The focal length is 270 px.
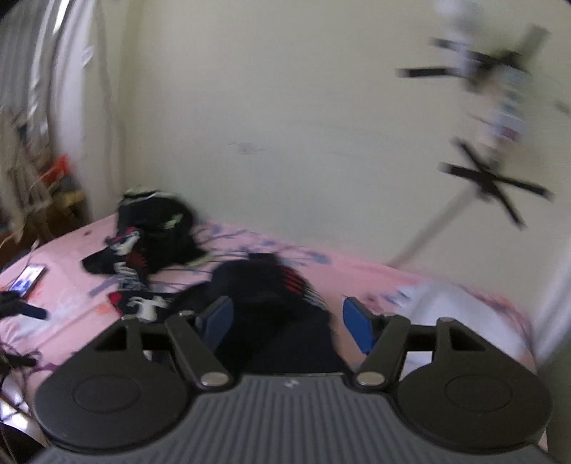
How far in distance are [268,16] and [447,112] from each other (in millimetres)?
437

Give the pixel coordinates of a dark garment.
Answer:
[271,303]

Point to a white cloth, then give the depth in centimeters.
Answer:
(453, 311), 34.0 centimeters

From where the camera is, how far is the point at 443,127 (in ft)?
1.31

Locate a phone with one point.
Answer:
(29,278)

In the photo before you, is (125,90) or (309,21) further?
(125,90)

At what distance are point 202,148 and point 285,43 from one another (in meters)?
0.34

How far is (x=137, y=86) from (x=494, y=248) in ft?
3.61

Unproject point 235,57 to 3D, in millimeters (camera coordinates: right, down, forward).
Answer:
(-138, -427, 514)

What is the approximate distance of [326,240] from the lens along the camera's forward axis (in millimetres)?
586

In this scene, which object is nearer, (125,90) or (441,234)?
(441,234)

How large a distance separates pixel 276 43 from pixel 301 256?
0.48 meters

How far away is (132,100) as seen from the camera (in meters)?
0.70

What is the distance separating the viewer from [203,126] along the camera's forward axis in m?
0.62

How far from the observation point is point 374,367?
61 mm

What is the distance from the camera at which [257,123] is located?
0.55 metres

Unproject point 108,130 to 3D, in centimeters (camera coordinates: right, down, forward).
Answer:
(-63.6, -36.8, 69.1)

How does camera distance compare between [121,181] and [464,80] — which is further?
[121,181]

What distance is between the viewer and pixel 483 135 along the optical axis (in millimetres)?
336

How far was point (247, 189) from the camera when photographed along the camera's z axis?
627mm
